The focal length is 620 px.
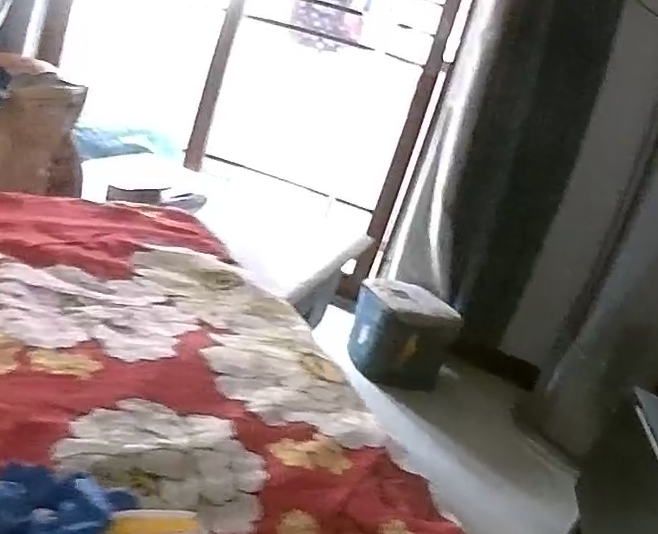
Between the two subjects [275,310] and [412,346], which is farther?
[412,346]

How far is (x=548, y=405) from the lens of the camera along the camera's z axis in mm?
1814

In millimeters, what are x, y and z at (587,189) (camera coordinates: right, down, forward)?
(857, -284, 1920)

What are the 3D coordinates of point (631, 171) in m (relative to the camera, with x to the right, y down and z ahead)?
(0.994, -0.350, 1.848)

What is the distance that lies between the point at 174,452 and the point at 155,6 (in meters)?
2.490

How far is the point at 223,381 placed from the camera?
1.237 feet

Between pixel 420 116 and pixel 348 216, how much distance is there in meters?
0.493

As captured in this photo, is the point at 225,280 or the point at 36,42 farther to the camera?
the point at 36,42

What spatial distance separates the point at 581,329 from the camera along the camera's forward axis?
1.780 meters

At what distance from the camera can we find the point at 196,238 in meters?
0.630

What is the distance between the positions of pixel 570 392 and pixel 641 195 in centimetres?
63.3

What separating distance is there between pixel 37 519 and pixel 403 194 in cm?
220.5

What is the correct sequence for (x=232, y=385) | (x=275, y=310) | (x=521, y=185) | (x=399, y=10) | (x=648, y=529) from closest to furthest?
1. (x=232, y=385)
2. (x=275, y=310)
3. (x=648, y=529)
4. (x=521, y=185)
5. (x=399, y=10)

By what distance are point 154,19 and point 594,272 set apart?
1942mm

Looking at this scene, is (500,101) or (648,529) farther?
(500,101)

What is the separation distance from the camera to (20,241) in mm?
504

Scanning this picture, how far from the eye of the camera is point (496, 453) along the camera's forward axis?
1647 millimetres

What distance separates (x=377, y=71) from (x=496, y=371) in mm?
1188

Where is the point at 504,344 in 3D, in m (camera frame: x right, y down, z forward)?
(0.624, 0.254, 2.114)

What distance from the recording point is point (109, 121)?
1908mm

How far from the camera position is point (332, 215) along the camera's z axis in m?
2.441

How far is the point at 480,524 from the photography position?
4.310 feet

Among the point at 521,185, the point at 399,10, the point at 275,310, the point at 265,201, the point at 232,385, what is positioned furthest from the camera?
the point at 399,10
